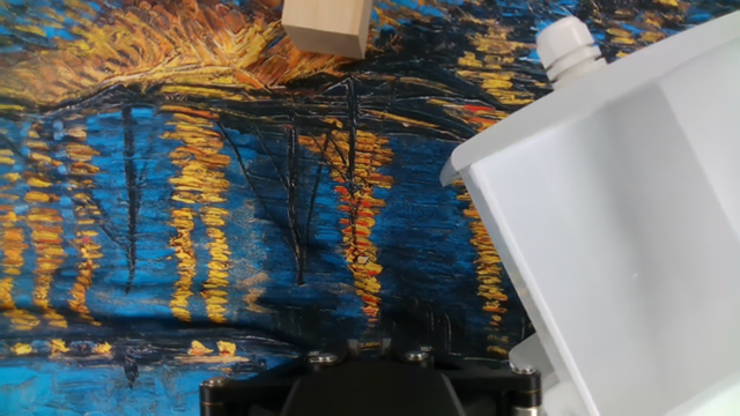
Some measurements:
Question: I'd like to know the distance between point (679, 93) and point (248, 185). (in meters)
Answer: The distance is about 0.335 m.

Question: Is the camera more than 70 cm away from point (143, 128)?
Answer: no

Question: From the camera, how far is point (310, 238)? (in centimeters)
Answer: 45.6 cm.

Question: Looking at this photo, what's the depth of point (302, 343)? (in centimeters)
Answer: Close to 45.5 cm.

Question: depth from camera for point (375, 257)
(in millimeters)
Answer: Estimated at 454 mm.

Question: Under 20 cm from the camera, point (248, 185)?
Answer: no

